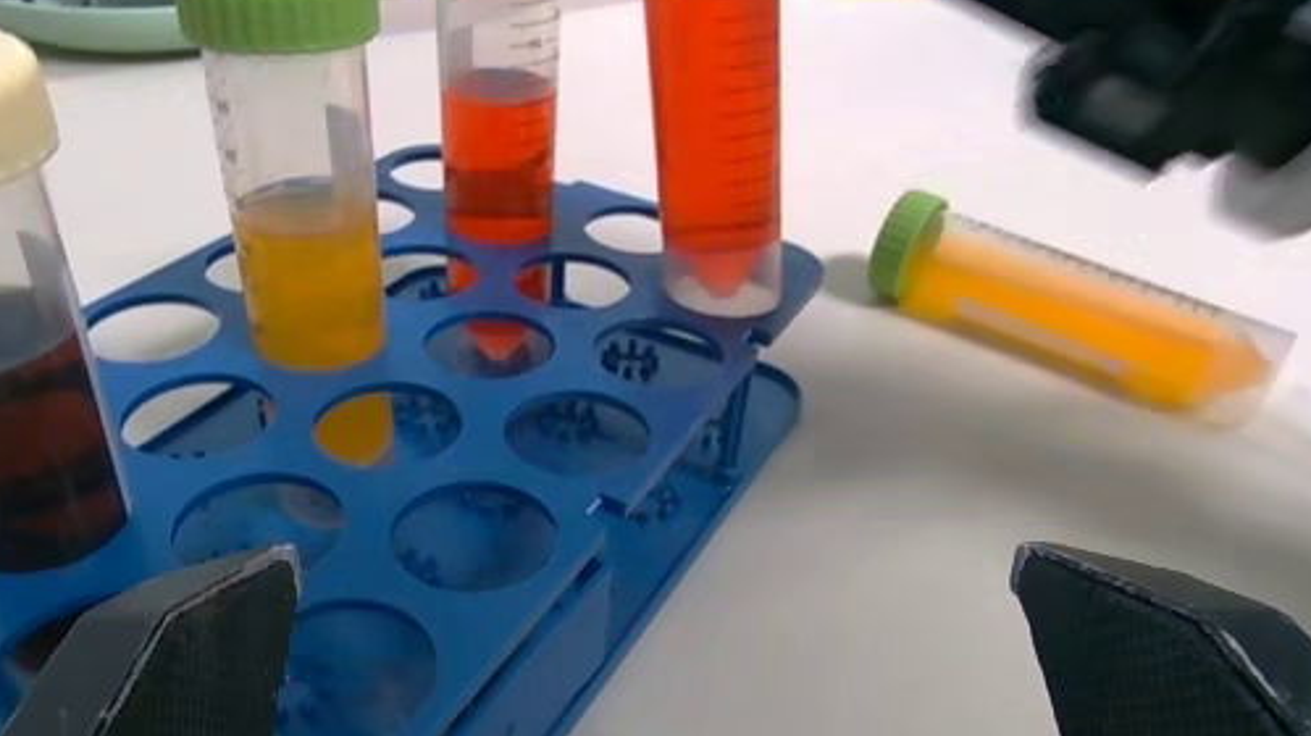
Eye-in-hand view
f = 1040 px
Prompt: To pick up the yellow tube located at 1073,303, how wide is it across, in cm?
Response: I'd estimate 3.2 centimeters.

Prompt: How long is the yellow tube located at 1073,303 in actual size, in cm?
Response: Maybe 11.6 centimeters.

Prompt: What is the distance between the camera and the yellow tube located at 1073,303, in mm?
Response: It's 304 millimeters away.

